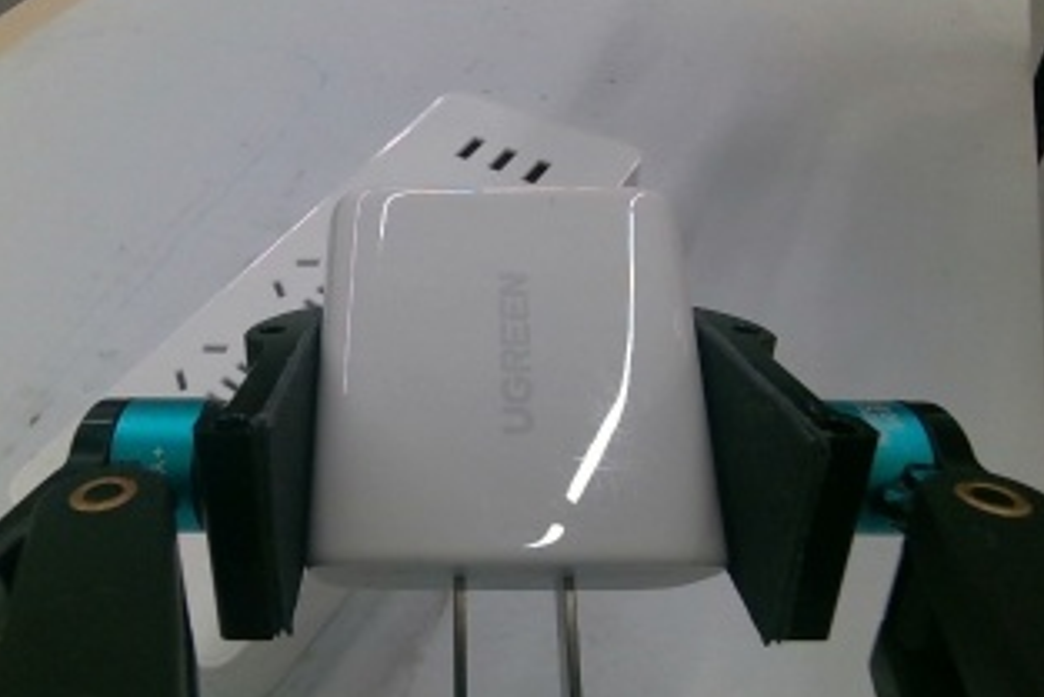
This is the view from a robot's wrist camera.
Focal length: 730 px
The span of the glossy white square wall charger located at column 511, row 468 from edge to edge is 5 centimetres.
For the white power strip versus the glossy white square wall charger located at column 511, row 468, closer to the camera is the glossy white square wall charger.
